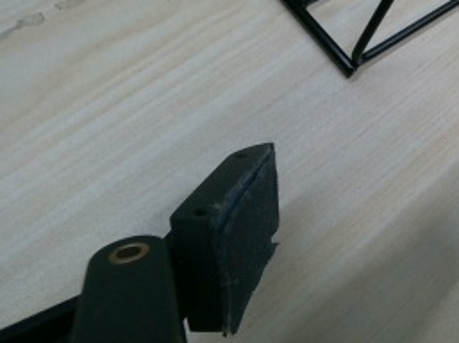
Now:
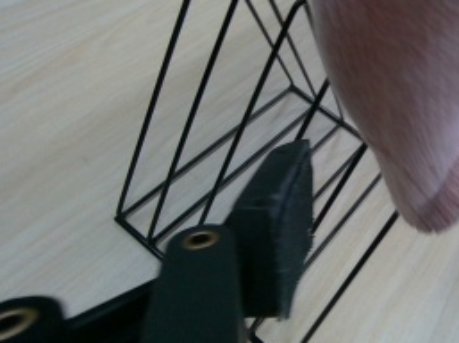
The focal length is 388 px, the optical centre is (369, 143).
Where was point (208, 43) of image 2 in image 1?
out of view
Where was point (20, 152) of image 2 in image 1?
out of view
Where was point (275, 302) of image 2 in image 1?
on the gripper
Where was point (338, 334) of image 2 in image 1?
[450, 55]
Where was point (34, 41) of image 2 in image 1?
out of view
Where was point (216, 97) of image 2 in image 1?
out of view
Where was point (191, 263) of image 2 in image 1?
on the gripper
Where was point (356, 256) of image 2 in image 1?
out of view
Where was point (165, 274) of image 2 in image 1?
on the gripper
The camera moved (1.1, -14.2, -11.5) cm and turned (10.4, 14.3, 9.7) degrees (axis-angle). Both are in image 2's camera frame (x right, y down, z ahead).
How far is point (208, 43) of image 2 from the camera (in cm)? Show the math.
In image 1: out of view, so can't triangulate
Estimated depth ~ 38.9 cm
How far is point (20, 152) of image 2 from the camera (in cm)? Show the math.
In image 1: out of view, so can't triangulate
Estimated depth ~ 28.1 cm
